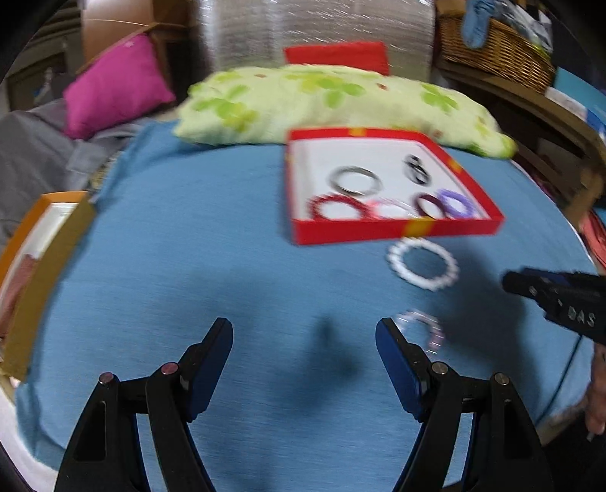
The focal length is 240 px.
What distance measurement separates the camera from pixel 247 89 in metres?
0.370

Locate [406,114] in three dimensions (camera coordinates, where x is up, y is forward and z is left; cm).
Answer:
(25.4, 36.6, -19.5)

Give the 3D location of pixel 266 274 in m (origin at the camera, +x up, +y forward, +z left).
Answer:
(-0.026, 0.211, 0.034)

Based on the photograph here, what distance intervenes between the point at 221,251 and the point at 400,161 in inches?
11.91

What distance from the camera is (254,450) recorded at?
117mm

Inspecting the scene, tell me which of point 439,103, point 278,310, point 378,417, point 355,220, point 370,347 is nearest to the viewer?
point 378,417

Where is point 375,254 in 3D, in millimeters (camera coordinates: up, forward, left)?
(-8, 220, -70)

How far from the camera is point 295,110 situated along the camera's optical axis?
0.374 metres

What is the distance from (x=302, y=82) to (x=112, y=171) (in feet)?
1.487

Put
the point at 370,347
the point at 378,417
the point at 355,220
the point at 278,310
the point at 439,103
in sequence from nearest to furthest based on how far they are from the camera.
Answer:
the point at 378,417 < the point at 370,347 < the point at 278,310 < the point at 355,220 < the point at 439,103

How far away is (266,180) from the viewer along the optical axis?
32.5 centimetres

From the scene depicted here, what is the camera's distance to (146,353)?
0.160m

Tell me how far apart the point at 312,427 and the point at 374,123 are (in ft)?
1.520

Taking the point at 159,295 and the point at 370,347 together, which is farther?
the point at 159,295

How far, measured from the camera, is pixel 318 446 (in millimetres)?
118

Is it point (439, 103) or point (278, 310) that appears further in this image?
point (439, 103)

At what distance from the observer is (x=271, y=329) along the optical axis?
0.175 m

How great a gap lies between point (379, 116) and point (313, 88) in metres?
0.134

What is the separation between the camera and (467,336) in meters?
0.155

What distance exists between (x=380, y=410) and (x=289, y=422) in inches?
2.58

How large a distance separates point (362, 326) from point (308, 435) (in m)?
0.093

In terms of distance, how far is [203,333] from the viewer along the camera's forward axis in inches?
6.83

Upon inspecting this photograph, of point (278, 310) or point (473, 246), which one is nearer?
point (278, 310)
